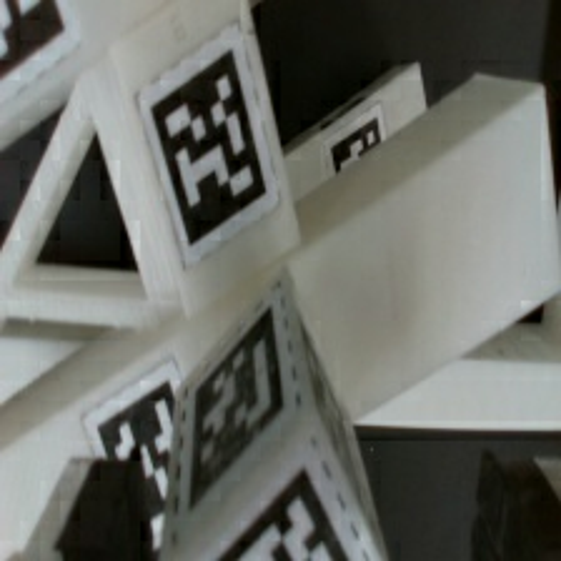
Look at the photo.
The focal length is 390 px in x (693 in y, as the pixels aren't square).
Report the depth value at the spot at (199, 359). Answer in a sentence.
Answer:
Its depth is about 96 mm.
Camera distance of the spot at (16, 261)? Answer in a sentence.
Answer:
The depth is 98 mm.
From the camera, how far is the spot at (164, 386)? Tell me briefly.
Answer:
Around 96 mm.
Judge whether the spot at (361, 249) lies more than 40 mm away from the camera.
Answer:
yes
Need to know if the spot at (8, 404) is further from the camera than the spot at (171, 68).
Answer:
yes
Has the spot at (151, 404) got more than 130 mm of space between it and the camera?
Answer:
no
